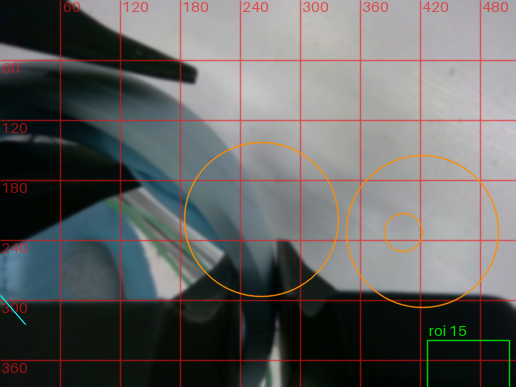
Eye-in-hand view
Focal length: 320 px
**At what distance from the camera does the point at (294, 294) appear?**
8.0 cm.

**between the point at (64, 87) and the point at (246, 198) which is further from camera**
The point at (246, 198).

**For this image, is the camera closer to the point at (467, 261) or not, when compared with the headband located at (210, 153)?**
No.

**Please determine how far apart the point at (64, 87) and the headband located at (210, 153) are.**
4.5 cm.

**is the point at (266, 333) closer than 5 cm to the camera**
No.

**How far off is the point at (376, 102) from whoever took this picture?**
26.2 cm.

